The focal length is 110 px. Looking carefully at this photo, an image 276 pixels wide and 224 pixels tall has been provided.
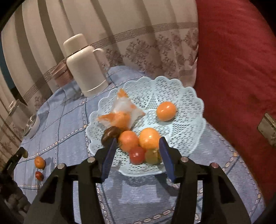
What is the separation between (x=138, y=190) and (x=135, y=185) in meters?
0.010

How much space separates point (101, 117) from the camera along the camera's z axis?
0.200m

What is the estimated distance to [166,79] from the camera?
227 millimetres

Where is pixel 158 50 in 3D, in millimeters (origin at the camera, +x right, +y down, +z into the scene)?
(145, -411, 599)

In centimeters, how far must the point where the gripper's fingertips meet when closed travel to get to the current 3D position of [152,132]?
4.6

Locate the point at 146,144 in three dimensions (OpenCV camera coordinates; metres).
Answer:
(0.015, 0.049, 0.161)

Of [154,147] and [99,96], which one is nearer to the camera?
[154,147]

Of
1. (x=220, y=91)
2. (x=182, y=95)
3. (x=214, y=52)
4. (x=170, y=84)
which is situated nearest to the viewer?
(x=182, y=95)

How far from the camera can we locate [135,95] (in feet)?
0.866

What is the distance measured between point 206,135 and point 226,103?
765mm

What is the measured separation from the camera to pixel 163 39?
1.745 ft

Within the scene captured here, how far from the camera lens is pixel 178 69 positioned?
0.716 m

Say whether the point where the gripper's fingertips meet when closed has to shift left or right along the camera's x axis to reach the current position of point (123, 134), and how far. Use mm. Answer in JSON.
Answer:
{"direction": "left", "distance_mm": 25}

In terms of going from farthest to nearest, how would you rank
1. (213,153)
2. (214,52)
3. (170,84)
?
(214,52) → (170,84) → (213,153)

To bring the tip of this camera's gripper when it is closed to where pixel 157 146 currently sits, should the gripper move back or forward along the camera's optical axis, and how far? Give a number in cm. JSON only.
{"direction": "forward", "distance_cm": 2.6}

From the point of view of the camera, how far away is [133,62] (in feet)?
1.862

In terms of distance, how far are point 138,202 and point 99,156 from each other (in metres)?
0.114

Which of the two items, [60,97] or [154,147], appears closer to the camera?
[154,147]

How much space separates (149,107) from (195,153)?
0.488 ft

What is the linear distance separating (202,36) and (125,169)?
3.425 feet

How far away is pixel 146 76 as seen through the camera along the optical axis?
16.33 inches

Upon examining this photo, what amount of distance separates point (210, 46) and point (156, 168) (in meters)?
0.956

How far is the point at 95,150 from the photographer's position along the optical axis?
157 mm

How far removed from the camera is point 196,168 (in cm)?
6.2

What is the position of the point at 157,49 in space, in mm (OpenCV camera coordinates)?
(134, -420, 599)

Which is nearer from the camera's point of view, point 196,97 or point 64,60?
point 196,97

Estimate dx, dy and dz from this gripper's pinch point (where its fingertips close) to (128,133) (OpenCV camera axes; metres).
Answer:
(-0.016, -0.001, 0.047)
